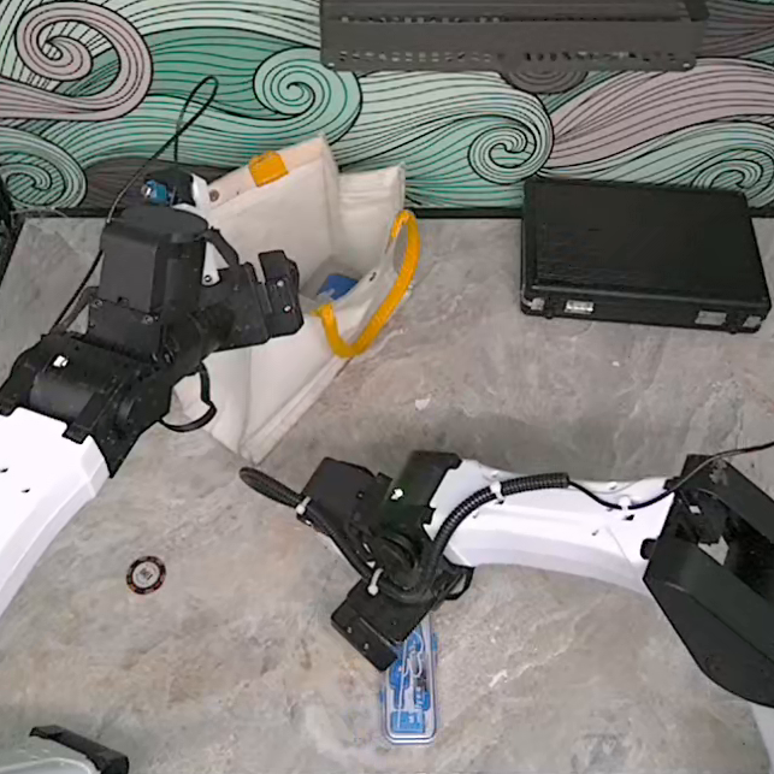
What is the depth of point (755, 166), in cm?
123.5
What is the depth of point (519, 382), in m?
1.057
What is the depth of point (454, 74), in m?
1.100
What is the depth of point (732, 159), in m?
1.225
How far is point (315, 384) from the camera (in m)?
1.052
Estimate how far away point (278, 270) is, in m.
0.686
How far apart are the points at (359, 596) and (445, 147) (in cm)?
63.8
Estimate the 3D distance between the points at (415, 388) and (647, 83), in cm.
49.2
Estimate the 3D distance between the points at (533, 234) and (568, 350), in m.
0.158
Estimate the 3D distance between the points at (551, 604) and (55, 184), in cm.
86.9
